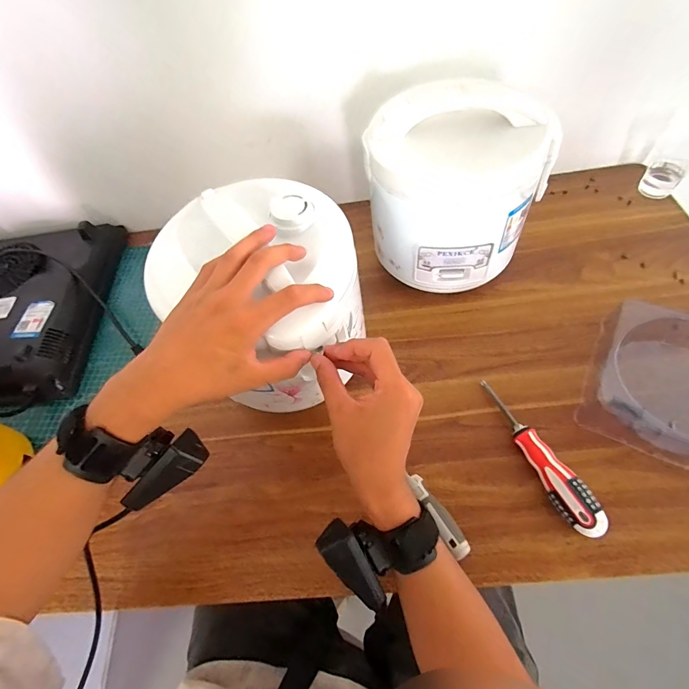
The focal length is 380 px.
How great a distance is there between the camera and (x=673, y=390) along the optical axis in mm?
448

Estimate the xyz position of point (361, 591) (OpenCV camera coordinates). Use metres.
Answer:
(0.014, 0.201, 0.306)

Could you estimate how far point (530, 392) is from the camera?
0.462 m

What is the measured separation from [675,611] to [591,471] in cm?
93.7

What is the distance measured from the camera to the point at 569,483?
37.5 centimetres

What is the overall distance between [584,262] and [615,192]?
0.189m

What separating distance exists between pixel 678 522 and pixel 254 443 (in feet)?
1.492

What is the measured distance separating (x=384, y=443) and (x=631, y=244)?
1.800 feet

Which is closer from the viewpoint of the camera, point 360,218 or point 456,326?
point 456,326

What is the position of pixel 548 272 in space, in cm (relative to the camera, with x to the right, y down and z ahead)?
(30.1, -10.6, 55.5)

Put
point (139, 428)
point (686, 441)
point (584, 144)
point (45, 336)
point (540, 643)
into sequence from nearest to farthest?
point (139, 428) → point (686, 441) → point (45, 336) → point (584, 144) → point (540, 643)

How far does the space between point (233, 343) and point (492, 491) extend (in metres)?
0.319

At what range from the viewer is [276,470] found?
0.451 m

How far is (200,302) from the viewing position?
0.954 feet

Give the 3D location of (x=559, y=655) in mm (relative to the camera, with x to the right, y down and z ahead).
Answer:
(659, 954, 1153)

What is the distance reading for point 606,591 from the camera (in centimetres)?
109.5

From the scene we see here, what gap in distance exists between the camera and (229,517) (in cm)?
43.1

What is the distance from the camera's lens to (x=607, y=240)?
1.903ft

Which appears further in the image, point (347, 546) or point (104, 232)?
point (104, 232)

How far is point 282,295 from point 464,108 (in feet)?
1.040

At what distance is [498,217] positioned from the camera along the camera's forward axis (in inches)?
16.89

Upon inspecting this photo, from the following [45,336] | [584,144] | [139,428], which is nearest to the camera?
[139,428]
